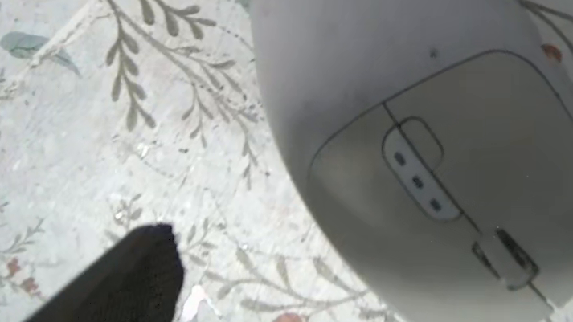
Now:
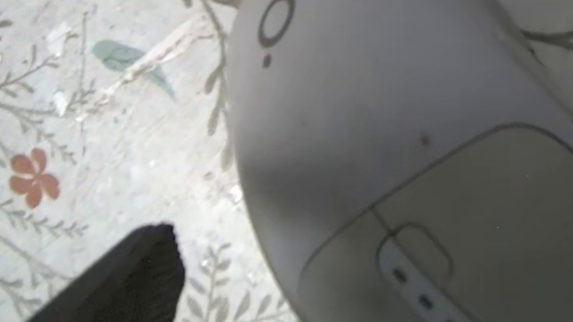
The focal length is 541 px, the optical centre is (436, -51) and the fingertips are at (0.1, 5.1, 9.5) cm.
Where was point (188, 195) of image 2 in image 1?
[99, 157]
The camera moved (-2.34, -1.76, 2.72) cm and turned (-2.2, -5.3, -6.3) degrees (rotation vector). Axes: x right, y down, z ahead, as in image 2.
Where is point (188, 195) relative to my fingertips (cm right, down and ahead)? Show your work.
In image 1: (99, 157)
Lens distortion: small
With the camera's turn undone = (99, 157) rotated by (2.2, 5.3, 6.3) degrees = (150, 91)
Parallax in y = 91 - 195 = -104 px
Pixels from centre = 91 - (-51) = 142 px
Depth = (focal length * move down - pixels from centre * move ahead) / parallax = (541 * (-1.76) - 142 * 2.72) / (-104) = (-952.16 - 386.24) / (-104) = -1338.4 / (-104) = 12.9 cm
Right of the camera ~ -5.9 cm
Down from the camera ~ 5.5 cm
Offset = (right, down, depth) - fingertips = (-5.9, 5.5, 12.9) - (0.1, 5.1, 9.5) = (-6.0, 0.4, 3.4) cm
Between the fingers? no
